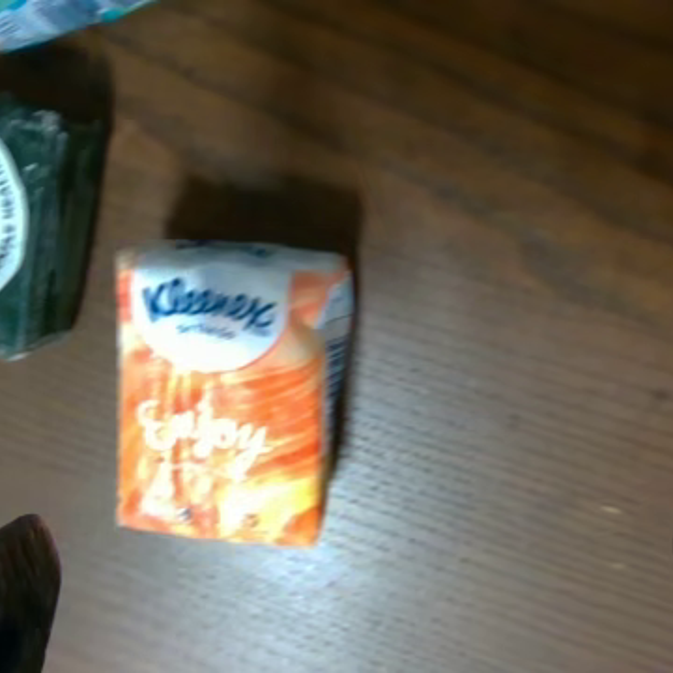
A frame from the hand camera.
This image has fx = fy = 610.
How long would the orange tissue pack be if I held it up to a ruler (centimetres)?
approximately 7.4cm
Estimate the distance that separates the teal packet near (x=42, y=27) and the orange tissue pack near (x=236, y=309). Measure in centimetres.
approximately 7.8cm
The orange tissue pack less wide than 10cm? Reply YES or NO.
YES
